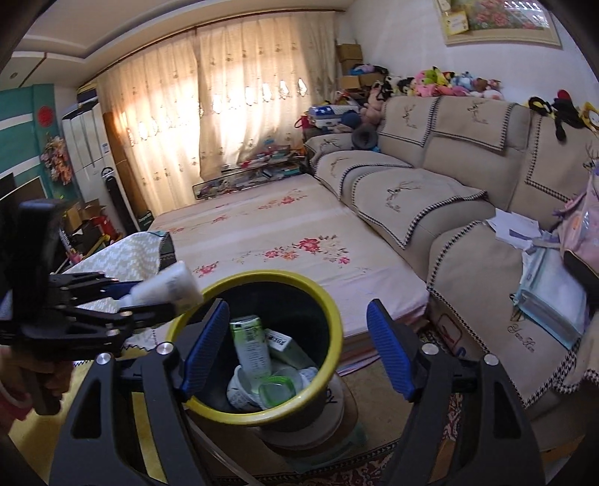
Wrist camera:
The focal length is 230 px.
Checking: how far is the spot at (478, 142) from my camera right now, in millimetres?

877 mm

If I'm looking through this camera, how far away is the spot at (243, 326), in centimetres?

33.3 cm

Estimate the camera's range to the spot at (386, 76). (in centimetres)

173.8 cm

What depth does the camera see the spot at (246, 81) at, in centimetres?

212.2 cm

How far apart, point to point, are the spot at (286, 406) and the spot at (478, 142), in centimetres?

141.9 cm

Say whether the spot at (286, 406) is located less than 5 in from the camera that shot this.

no

